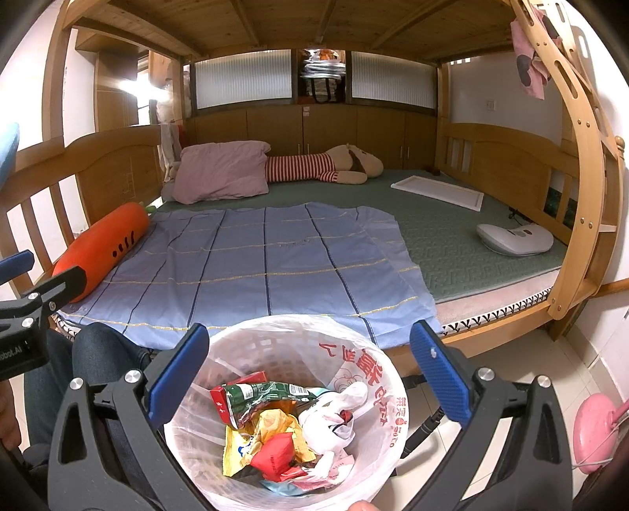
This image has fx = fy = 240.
Could you estimate how far the white board at x=438, y=193 is from the camera? Measure in centimetres. No need to be exact. Just the number.
114
Is the pink pillow at x=222, y=171 more in the foreground than the printed plastic bag at x=377, y=377? (yes/no)
No.
When you look at this photo, can you tell me which of the two, the striped plush toy at x=322, y=167 or the blue checked sheet at x=252, y=267, is positioned farther away from the camera that took it?
striped plush toy
How long would a straight line from the pink pillow at x=222, y=171 to the white board at x=438, y=193 be? Measure in centimetres. No need to be exact. Just the number.
113
Length of the straight line joining the printed plastic bag at x=377, y=377 and the spot at x=419, y=182? Measure in centimetres. No need to be exact. Just the number.
133
Verify: the spot at x=142, y=153 has smaller depth from the camera than the spot at x=419, y=182. (yes/no)
Yes.
How far into the scene is the spot at x=386, y=135, counting from the camera? Measure in centimetres. No need to be exact. Just the number.
155
how far away is the spot at x=247, y=217 from the camera in this shot
Measure in centimetres. No need to be exact. Just the number.
87
